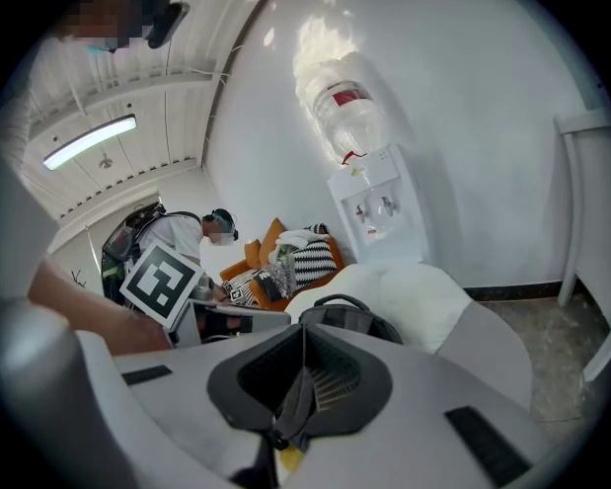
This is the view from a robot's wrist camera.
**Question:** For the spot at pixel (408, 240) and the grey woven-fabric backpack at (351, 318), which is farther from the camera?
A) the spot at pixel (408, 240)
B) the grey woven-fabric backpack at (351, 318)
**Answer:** A

